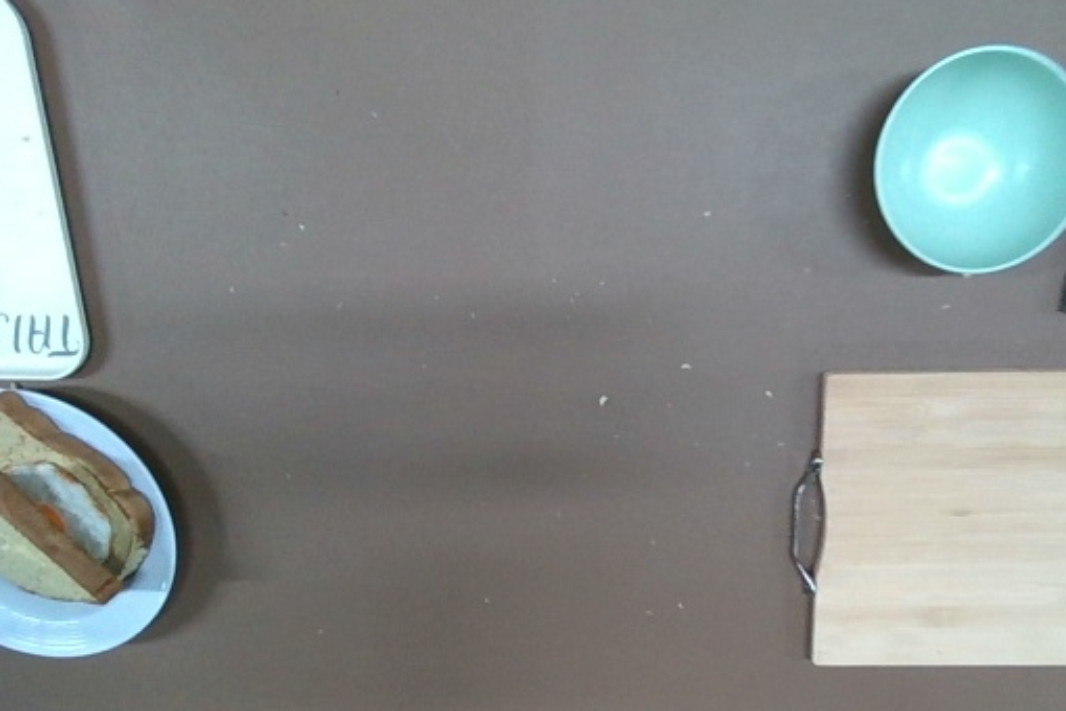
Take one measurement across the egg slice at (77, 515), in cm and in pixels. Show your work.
True span ≈ 8.2 cm
Edge pixels: (31, 464), (109, 551)
Span in the image = √((109 − 31)² + (551 − 464)²) = 117 px
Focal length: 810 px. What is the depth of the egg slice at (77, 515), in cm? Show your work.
Distance from the camera = focal length × true span ÷ span in the image = 810 × 8.2 ÷ 117 = 56.8 cm
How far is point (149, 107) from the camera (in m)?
0.553
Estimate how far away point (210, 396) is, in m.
0.613
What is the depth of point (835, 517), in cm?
61.2
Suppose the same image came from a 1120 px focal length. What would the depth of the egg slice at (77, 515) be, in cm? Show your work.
Distance from the camera = focal length × true span ÷ span in the image = 1120 × 8.2 ÷ 117 = 78.5 cm
